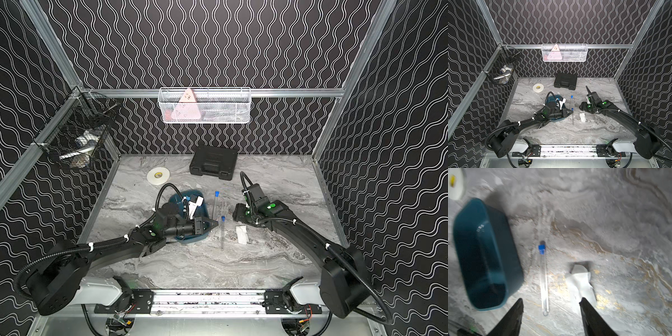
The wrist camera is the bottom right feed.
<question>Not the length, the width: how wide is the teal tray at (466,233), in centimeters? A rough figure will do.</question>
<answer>17 cm.</answer>
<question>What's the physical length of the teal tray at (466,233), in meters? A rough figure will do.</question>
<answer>0.24 m.</answer>
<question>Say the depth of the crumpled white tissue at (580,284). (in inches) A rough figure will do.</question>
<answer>7 in.</answer>
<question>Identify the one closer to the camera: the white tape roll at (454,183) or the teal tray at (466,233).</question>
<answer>The teal tray.</answer>
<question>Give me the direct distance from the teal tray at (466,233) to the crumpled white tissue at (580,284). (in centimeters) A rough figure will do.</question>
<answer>35 cm.</answer>
